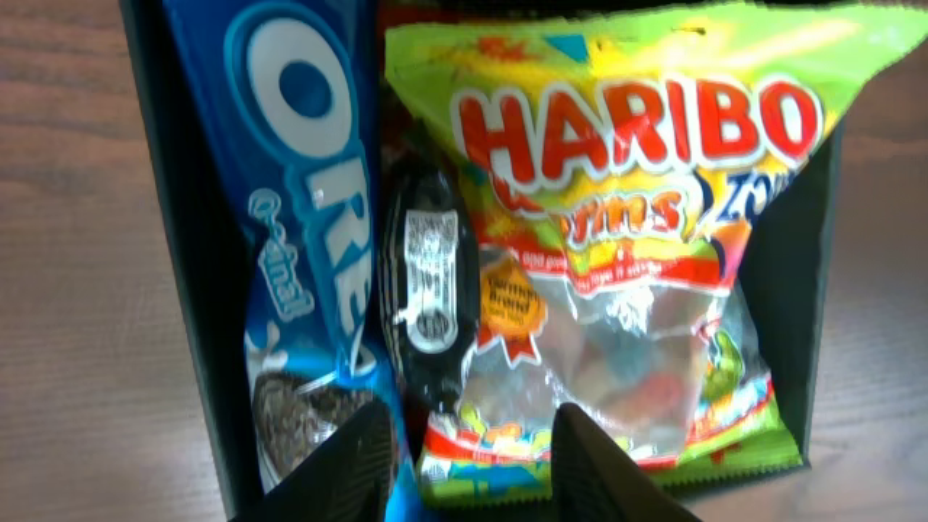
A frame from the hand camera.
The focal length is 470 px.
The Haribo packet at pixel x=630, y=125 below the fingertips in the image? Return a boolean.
false
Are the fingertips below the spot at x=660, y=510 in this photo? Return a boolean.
false
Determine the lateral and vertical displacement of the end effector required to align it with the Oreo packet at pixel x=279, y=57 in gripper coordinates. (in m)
0.038m to the left, 0.068m up
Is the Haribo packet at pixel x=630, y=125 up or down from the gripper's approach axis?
up
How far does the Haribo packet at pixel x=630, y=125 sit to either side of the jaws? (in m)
0.043m to the right
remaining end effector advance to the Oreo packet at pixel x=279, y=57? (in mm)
34mm
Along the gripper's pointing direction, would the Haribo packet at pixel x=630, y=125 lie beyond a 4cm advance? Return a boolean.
true
